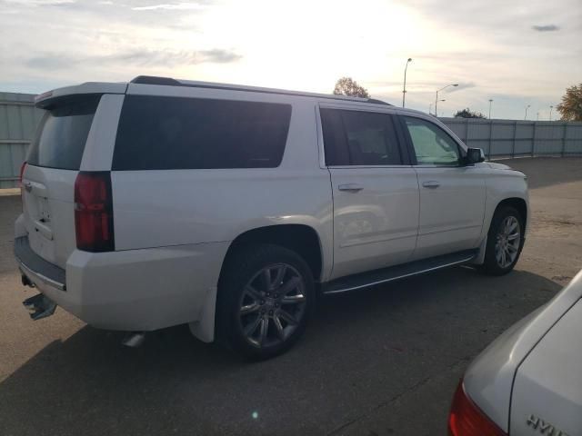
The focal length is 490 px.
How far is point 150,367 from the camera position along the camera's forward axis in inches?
136

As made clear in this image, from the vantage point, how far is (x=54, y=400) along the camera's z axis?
3010mm

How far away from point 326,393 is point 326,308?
161 centimetres

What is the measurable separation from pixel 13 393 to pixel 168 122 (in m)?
1.98

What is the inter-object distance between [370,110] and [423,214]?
1077mm

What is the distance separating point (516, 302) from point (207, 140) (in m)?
3.42

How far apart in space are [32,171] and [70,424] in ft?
5.83

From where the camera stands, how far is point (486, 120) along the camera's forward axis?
26703 millimetres

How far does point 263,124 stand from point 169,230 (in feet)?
3.70

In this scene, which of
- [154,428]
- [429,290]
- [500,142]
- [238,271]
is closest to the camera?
[154,428]

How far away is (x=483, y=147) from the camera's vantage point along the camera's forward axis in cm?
2691

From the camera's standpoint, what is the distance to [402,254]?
4461mm

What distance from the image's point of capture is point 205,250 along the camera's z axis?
308cm

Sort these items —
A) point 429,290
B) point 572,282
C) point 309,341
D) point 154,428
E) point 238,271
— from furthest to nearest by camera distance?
point 429,290, point 309,341, point 238,271, point 154,428, point 572,282

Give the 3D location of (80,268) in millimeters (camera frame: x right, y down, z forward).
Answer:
(-1177, 282, 2730)

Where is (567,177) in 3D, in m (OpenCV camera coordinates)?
(10.73, -1.57, 18.92)

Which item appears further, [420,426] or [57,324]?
[57,324]

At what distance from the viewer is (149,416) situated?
2844 millimetres

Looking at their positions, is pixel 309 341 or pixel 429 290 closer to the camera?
pixel 309 341

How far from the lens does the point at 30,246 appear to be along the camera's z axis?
3602mm

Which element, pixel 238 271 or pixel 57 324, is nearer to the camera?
pixel 238 271

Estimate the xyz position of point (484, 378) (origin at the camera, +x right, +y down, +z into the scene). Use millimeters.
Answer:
(588, 488, 1485)

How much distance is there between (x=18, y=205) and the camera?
1090 cm
